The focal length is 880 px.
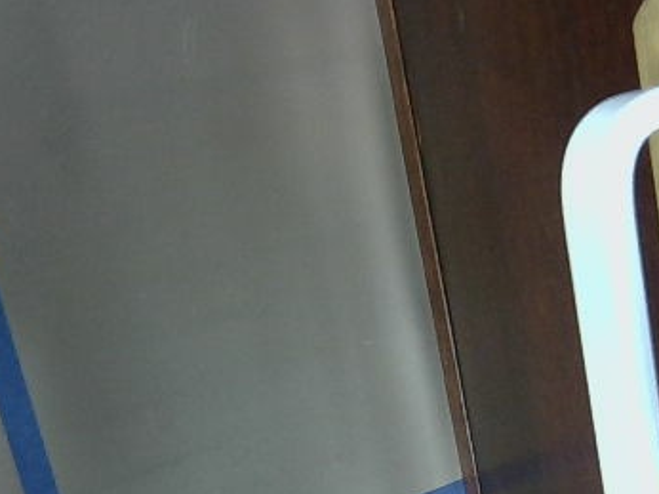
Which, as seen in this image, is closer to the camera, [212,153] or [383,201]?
[212,153]

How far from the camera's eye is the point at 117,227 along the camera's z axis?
291mm

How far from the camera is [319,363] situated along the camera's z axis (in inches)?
12.48

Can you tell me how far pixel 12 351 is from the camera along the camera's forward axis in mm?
280

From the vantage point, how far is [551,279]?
0.832 feet

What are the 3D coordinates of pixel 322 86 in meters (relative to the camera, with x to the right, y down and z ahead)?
(-0.002, -0.056, 0.315)

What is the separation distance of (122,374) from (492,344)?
0.406 ft

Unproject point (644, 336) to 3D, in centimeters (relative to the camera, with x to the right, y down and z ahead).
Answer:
(6.0, 1.7, 16.6)

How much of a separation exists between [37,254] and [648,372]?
0.19m

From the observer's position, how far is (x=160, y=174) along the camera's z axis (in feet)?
0.97

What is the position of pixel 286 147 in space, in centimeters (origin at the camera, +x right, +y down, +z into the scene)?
(-1.5, -3.4, 31.1)

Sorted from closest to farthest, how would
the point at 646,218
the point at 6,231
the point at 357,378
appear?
the point at 646,218 → the point at 6,231 → the point at 357,378

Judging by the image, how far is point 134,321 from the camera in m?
0.29

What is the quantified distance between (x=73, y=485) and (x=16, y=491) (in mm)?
18

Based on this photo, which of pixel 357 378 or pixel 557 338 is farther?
pixel 357 378

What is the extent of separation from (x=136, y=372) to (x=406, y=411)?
0.335 ft

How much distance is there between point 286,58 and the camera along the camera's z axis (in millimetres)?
310

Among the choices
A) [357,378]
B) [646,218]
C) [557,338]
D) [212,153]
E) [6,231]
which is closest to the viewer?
[646,218]

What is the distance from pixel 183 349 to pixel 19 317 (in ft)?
0.17

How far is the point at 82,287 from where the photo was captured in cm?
28.8

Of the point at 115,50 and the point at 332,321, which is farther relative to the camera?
the point at 332,321

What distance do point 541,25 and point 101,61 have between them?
0.461 ft

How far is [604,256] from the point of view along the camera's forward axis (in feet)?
0.54
